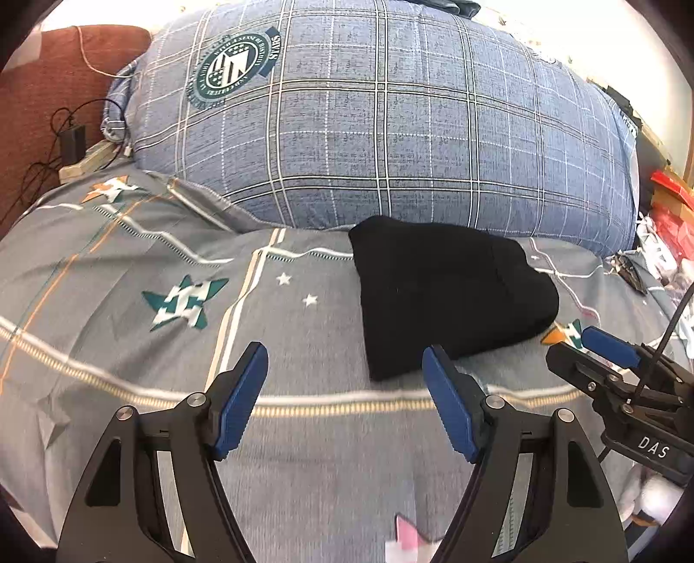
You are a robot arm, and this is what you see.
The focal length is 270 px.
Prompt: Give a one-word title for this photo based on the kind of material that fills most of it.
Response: Fabric

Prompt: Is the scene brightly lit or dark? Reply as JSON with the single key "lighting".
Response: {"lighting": "bright"}

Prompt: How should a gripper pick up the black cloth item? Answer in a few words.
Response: Pinch a fold and lift gently.

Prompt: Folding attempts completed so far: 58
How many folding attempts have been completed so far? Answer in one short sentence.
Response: 58 folding attempts have been completed so far.

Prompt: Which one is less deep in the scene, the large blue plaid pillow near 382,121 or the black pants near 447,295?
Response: the black pants

